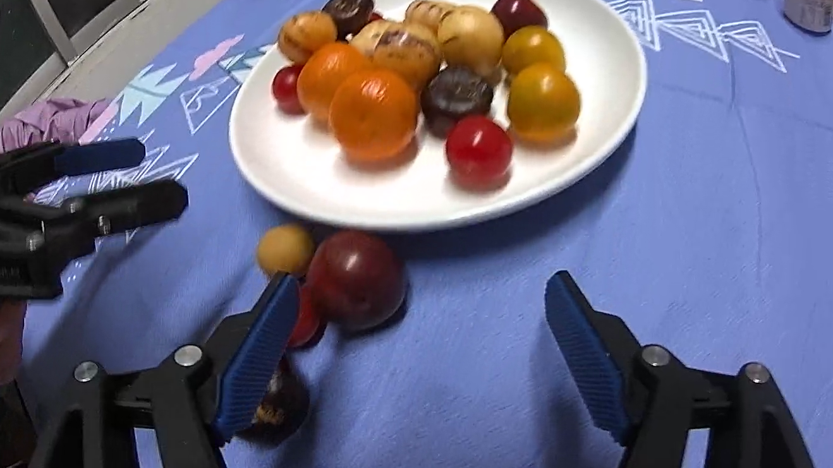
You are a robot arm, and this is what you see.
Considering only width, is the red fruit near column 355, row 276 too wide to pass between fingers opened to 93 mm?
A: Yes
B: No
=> B: No
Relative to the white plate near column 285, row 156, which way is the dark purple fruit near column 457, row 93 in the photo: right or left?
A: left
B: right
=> B: right
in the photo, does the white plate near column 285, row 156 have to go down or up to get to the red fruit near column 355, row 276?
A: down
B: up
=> A: down
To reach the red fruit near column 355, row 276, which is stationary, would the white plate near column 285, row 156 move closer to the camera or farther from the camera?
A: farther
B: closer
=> B: closer
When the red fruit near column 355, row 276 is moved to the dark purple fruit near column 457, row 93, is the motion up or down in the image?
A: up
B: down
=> A: up
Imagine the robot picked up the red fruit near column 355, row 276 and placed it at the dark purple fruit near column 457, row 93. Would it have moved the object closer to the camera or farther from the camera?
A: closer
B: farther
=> B: farther
